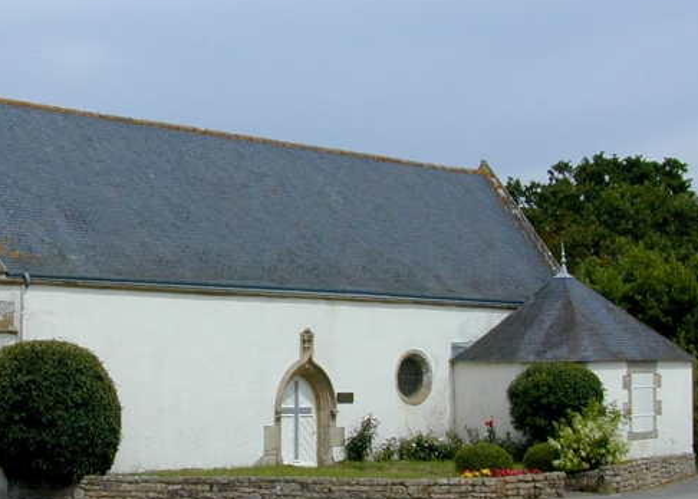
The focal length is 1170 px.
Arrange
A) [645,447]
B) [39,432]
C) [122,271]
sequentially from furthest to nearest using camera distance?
[645,447]
[122,271]
[39,432]

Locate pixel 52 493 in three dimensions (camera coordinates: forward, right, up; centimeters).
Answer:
(2064, -529, -436)

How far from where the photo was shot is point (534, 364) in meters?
27.6

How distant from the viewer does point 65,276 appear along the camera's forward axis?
22.3 m

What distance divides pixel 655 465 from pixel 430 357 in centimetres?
629

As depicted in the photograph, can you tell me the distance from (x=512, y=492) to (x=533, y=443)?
560cm

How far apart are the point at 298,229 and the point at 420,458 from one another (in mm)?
6229

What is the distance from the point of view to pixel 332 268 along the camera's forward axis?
27.9 metres

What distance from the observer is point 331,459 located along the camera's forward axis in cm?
2684

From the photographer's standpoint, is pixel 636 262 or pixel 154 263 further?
pixel 636 262

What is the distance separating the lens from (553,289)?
99.4 feet

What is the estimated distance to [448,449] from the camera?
28344mm

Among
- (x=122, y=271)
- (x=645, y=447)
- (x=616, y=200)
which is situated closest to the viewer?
(x=122, y=271)

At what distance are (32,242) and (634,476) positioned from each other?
13.1m

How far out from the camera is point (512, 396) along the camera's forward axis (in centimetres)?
2732

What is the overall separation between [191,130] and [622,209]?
23.9m

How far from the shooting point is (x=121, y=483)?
2031 cm

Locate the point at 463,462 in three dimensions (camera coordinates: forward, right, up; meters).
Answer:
(22.36, 2.18, -4.06)

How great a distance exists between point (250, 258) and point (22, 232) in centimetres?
559

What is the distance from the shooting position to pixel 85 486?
20.4m

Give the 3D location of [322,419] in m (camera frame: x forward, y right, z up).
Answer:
(27.04, -0.62, -3.93)

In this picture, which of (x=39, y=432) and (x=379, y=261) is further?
(x=379, y=261)

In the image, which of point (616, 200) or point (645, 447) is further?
point (616, 200)
